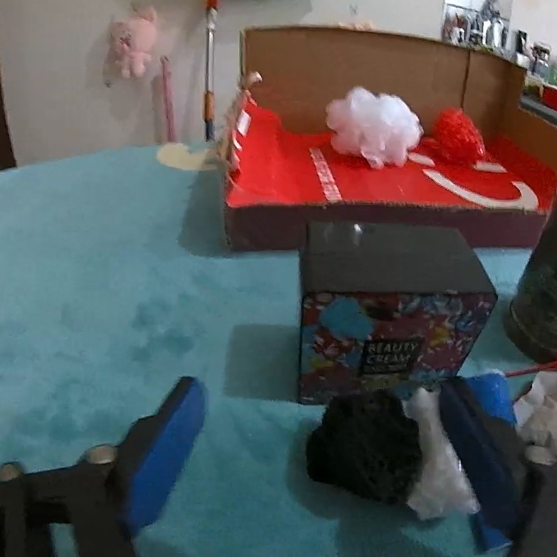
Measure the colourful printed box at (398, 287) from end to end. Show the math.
Real size ≈ 6.3 cm
Edge pixels: (397, 383), (399, 225)
Apparent size = √((399 − 397)² + (383 − 225)²) = 158 px
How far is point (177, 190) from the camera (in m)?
0.304
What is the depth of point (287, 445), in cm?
13.6
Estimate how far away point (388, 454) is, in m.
0.104
